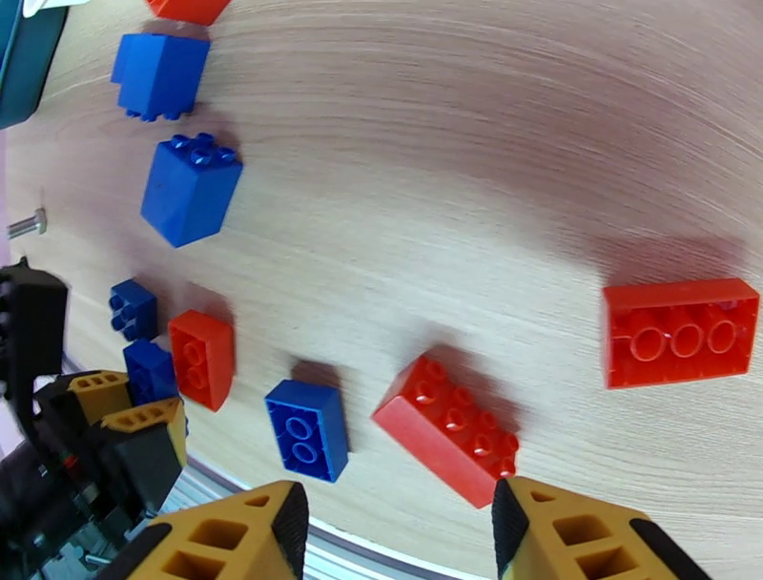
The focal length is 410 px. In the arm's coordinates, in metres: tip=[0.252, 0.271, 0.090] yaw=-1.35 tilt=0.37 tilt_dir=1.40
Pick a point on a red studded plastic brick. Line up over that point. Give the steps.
Red studded plastic brick: at (446, 441)
Spot straight below the gripper: (468, 356)
Offset right in the picture: about -0.001 m
Offset up in the picture: about -0.021 m
Picture right, in the arm's axes = (cos(yaw), sin(yaw)) = (cos(-1.35), sin(-1.35)) = (0.219, -0.976)
Picture up, in the arm's axes = (-sin(yaw), cos(yaw)) = (0.976, 0.219)
Move = offset right * picture right + offset up * picture up = -0.001 * (0.219, -0.976) + (-0.021) * (0.976, 0.219) = (-0.021, -0.004) m
New position = tip + move = (0.252, 0.271) + (-0.021, -0.004) = (0.231, 0.267) m
Length of the move = sqrt((-0.021)^2 + (-0.004)^2) = 0.021 m
Lined up already (within 0.02 m)? 0.021 >= 0.02, so no
